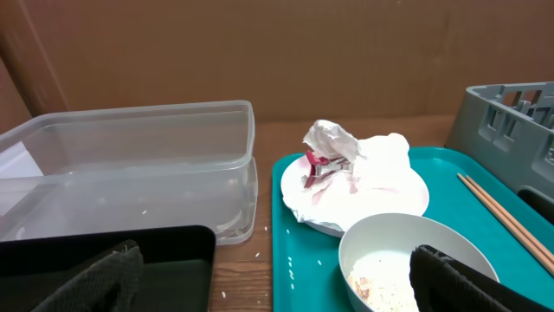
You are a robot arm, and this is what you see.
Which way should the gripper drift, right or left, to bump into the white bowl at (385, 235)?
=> right
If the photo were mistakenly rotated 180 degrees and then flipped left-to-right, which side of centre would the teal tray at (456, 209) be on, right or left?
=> right
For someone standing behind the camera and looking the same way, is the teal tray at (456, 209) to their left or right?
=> right
